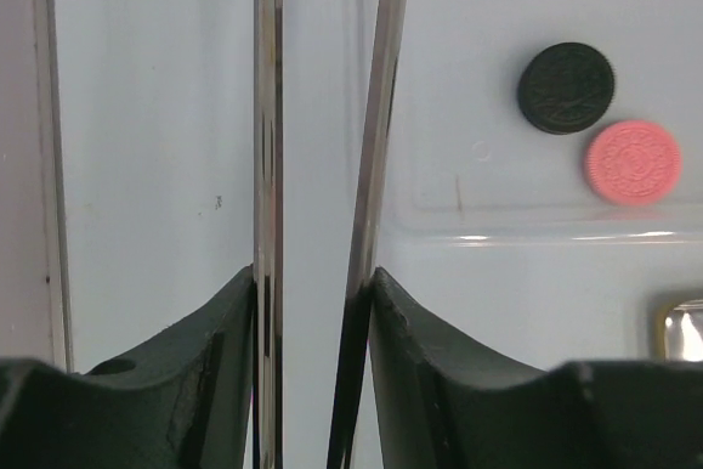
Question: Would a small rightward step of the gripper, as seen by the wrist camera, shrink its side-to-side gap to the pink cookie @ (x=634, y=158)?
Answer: Yes

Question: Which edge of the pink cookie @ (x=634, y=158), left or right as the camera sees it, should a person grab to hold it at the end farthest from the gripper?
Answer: Right

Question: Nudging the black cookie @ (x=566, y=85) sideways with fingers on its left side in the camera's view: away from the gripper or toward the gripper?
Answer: Away from the gripper

